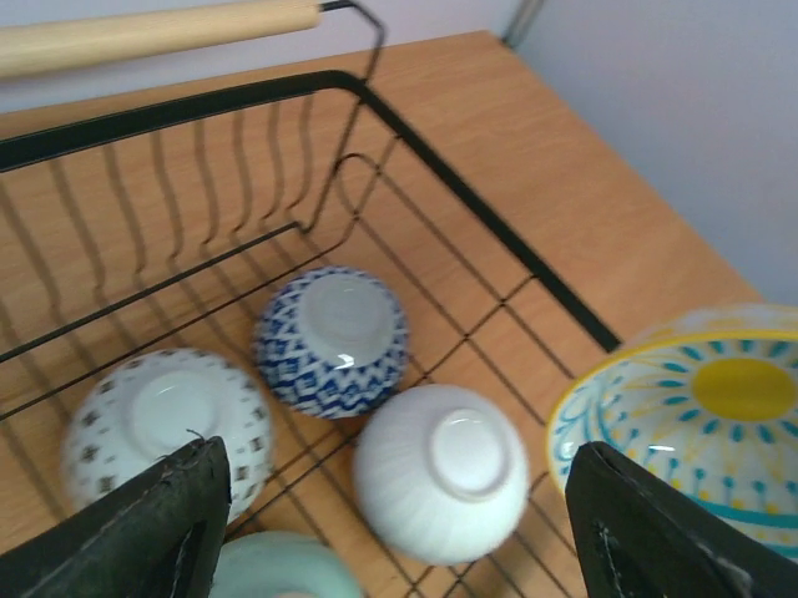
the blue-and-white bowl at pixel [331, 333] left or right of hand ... left
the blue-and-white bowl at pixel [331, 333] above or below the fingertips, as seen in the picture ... above
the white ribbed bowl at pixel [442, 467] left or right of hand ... right
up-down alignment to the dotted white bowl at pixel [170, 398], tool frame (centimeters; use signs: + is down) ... 9.2
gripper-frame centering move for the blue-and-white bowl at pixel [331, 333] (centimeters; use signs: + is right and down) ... [-4.5, 8.8]
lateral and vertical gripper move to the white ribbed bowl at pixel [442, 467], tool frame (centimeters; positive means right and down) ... [2.4, 14.1]
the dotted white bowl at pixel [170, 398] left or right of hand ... left
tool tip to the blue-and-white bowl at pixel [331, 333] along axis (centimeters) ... 20.2
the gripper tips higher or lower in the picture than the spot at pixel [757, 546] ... higher
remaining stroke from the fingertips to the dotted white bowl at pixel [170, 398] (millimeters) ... 137
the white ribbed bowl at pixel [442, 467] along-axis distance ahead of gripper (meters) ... 0.139
